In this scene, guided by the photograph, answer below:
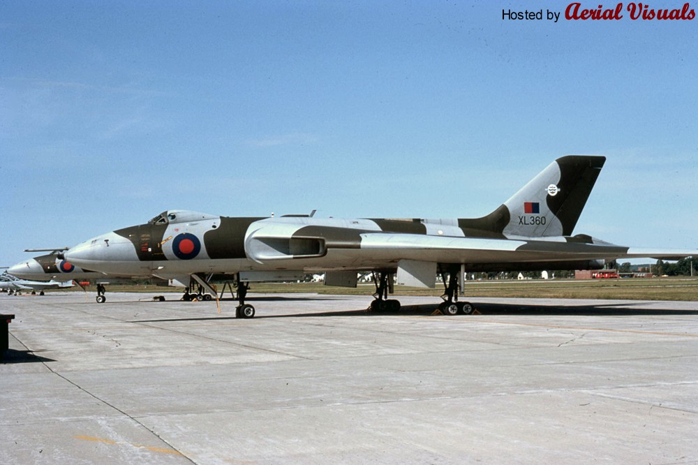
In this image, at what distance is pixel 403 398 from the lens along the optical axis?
6.58 metres

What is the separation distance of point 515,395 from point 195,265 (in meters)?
14.5

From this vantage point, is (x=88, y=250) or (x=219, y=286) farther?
(x=219, y=286)

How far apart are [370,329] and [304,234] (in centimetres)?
481

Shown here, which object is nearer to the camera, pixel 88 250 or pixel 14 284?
pixel 88 250

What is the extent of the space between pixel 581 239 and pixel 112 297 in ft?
134

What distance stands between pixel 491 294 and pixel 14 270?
28725 millimetres

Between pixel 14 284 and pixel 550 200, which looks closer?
pixel 550 200

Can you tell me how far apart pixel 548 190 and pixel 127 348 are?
14.3m

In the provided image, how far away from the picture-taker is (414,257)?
19188 millimetres

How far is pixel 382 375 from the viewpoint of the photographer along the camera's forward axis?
320 inches

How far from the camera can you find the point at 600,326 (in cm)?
1483

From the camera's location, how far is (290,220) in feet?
66.8

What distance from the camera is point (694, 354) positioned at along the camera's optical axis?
31.3 ft

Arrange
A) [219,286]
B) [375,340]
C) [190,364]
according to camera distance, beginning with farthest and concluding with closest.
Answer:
1. [219,286]
2. [375,340]
3. [190,364]

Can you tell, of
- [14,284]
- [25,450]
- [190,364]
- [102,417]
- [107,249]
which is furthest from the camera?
[14,284]

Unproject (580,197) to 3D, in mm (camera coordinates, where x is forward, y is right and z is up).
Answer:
(22000, 7190, 1095)

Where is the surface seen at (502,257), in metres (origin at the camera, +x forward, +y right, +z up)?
(19.23, 4.16, -0.67)

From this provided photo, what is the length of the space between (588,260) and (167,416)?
656 inches

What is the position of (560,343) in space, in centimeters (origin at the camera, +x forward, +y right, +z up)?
(1139, 340, -178)

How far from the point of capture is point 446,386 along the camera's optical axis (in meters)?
7.21

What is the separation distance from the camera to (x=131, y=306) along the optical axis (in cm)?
3294

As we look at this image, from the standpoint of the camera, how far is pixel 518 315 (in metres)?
19.6
